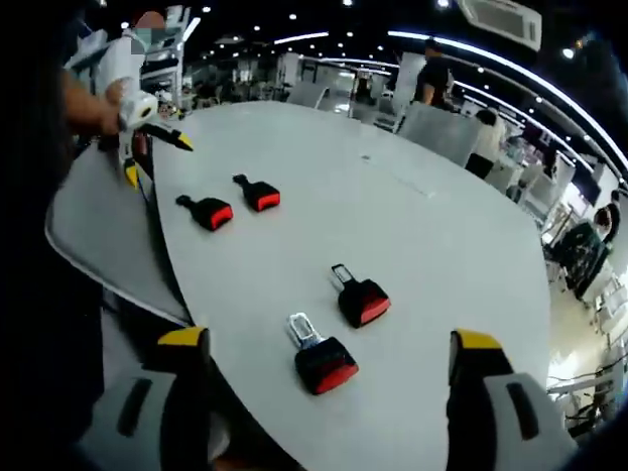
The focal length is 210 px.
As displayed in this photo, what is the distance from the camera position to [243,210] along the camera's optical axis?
1.069 ft

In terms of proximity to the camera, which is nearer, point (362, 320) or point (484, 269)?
point (362, 320)

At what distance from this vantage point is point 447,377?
166mm

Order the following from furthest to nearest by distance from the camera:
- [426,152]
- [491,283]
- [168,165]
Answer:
1. [426,152]
2. [168,165]
3. [491,283]

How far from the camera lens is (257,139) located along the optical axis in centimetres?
55.3

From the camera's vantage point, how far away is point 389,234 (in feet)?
1.046

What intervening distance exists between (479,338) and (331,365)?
5.12 inches

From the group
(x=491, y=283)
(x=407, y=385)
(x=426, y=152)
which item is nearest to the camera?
(x=407, y=385)

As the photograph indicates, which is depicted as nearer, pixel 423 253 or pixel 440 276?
pixel 440 276

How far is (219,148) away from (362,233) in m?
0.444

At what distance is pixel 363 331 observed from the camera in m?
0.208

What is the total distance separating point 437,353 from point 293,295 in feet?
0.606

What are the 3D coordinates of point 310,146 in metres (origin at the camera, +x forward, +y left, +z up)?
(0.537, 0.009, 0.237)

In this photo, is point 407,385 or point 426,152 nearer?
point 407,385

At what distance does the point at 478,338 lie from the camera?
0.202 ft

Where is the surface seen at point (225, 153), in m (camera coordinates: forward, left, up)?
(0.478, 0.224, 0.206)

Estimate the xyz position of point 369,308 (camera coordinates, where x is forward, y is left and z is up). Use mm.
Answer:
(205, -57, -75)

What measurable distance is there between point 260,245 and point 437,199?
0.393m

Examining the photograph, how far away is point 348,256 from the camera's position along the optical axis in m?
0.279

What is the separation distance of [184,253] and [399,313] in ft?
0.940

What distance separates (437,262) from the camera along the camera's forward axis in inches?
11.34

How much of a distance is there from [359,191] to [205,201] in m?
0.277

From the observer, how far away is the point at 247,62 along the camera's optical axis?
2974mm
